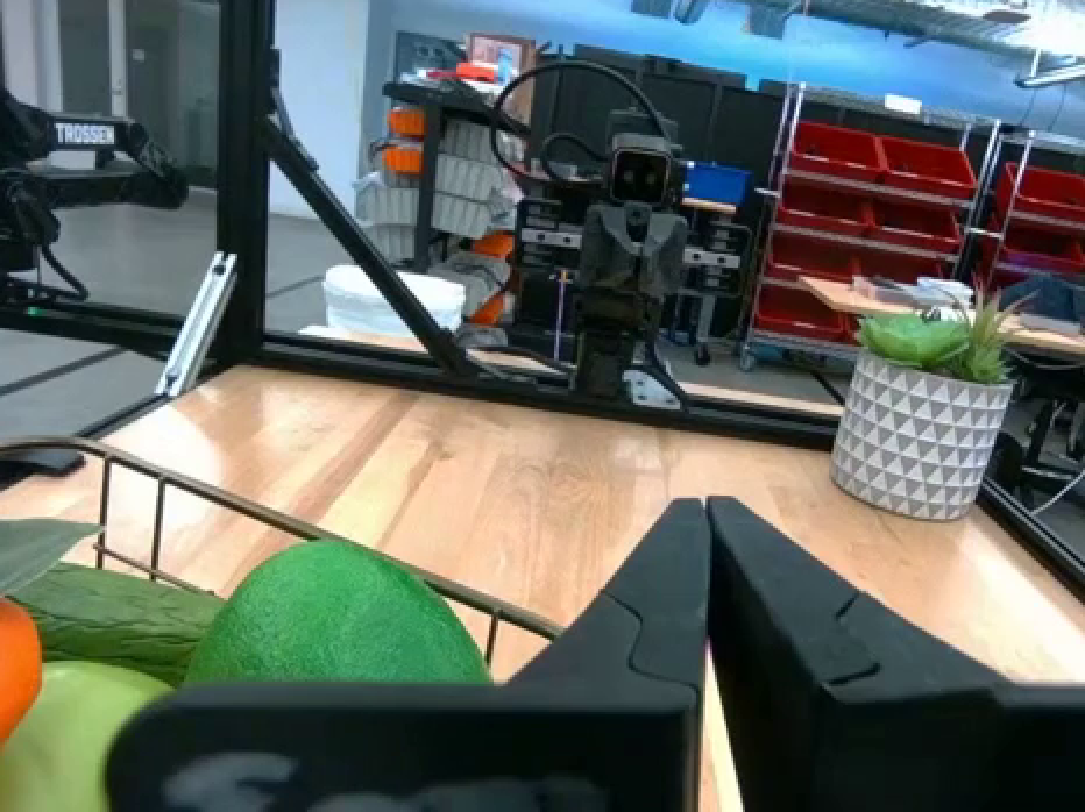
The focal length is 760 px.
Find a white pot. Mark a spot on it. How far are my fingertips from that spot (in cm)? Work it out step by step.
Where the fingertips would meet: pixel (700, 525), depth ≈ 10.9 cm
White pot: pixel (920, 417), depth ≈ 61.9 cm
Forward = object depth - fingertip depth = 61.9 - 10.9 = 51.0 cm
Right of the fingertips ≈ 23.1 cm
Down from the fingertips ≈ -0.2 cm
Total distance = √(forward² + right² + down²) = √(51.0² + 23.1² + (-0.2)²) = 56.0 cm
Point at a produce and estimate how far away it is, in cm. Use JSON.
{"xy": [331, 617], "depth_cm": 16.6}
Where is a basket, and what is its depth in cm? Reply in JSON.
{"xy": [497, 610], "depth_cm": 20.7}
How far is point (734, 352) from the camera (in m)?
4.523
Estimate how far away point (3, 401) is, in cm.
246.2
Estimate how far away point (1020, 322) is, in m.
2.846
